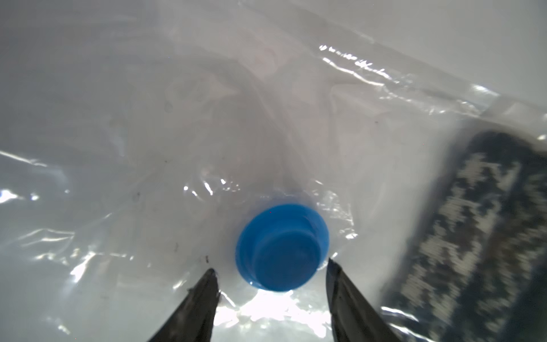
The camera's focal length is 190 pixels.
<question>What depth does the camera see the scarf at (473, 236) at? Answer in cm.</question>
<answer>Maybe 10.9 centimetres.</answer>
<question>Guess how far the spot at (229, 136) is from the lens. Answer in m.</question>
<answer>Maybe 0.110 metres.</answer>
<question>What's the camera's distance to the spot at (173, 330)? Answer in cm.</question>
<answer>6.1 centimetres from the camera.</answer>
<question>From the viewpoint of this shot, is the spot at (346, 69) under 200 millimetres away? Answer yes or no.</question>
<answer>yes</answer>
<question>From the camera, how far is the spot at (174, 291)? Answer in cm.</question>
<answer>It's 10.7 centimetres away.</answer>
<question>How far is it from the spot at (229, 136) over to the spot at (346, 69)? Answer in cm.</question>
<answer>Just about 8.2 centimetres.</answer>
